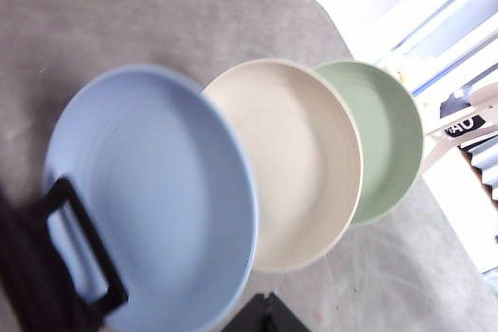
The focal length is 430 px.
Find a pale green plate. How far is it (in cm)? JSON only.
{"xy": [386, 134], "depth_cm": 51.6}
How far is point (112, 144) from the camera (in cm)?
35.3
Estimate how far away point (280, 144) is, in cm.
42.4
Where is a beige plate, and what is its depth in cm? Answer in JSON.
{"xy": [310, 181], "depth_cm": 41.7}
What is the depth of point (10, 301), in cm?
33.2
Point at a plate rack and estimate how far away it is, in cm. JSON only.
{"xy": [39, 271], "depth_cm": 33.6}
